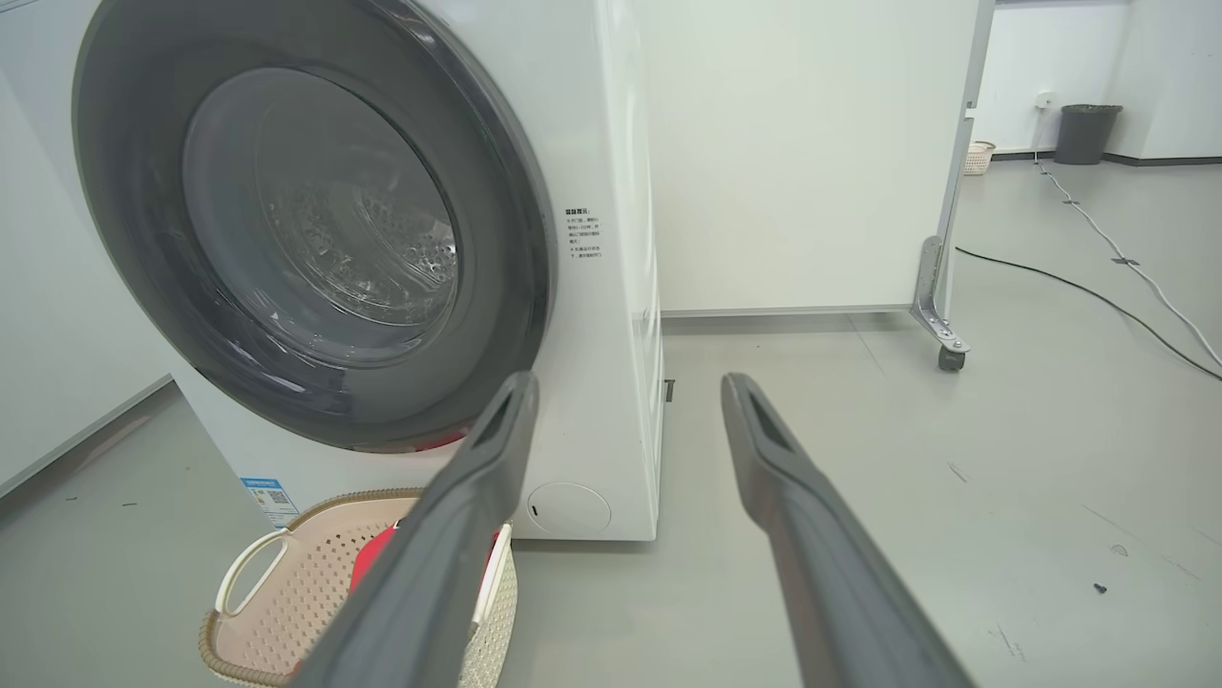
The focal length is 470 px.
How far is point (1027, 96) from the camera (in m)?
2.430
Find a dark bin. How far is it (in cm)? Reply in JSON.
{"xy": [1088, 120], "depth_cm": 224.1}
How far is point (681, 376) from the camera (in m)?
0.989
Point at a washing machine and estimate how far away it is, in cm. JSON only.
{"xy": [363, 161], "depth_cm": 43.4}
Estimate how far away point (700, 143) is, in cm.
90.3
